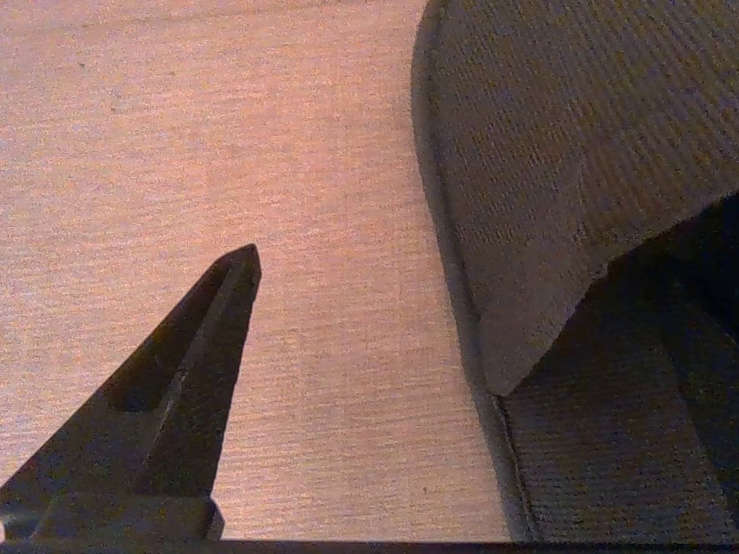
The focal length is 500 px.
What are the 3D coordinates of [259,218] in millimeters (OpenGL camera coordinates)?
(-41, 22, -191)

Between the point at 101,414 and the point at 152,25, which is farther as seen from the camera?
the point at 152,25

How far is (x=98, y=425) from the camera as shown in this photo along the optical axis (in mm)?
73

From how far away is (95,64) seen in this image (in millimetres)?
222

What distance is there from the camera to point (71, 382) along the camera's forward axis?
0.598ft

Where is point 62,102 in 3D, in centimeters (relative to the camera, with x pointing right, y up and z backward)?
(-12.7, 7.3, -21.9)

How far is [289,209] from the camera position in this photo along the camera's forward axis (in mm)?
190

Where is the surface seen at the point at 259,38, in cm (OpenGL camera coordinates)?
(-4.6, 10.1, -21.5)

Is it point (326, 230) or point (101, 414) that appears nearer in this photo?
point (101, 414)

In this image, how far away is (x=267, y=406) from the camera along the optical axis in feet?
0.556

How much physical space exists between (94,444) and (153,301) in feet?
0.409

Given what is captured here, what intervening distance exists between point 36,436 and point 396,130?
0.167 meters

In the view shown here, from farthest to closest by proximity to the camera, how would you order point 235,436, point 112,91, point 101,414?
point 112,91 → point 235,436 → point 101,414

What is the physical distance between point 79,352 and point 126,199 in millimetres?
60

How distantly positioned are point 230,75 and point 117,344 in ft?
0.378

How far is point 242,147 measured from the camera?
0.201 metres

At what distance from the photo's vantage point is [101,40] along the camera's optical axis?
0.737ft

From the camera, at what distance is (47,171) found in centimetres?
21.0

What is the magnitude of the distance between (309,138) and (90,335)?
0.353 ft

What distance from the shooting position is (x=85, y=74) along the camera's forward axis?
0.221 m

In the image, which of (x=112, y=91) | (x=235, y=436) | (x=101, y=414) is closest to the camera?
(x=101, y=414)

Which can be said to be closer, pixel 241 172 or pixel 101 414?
pixel 101 414

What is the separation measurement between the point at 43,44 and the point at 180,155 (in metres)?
0.087
